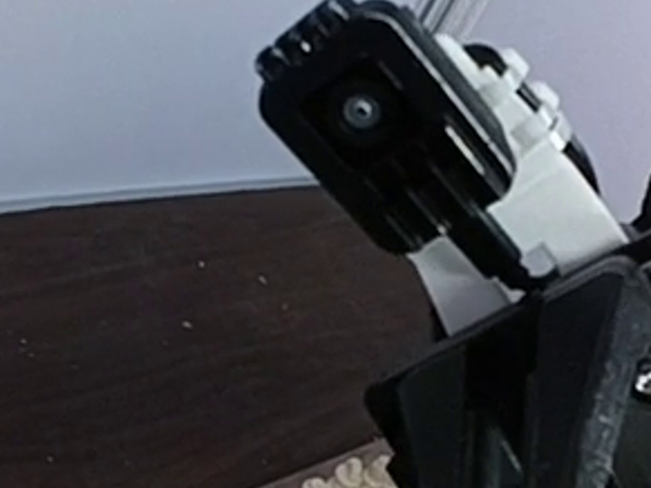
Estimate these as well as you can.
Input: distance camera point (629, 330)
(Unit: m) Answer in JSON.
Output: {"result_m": 0.129}
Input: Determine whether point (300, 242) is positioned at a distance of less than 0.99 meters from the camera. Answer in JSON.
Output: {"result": true}
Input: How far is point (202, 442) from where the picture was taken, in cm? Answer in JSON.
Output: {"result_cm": 49.4}
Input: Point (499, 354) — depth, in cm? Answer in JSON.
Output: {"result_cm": 16.0}
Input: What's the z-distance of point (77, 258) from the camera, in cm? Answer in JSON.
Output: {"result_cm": 59.1}
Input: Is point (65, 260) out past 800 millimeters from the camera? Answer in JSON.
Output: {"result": false}
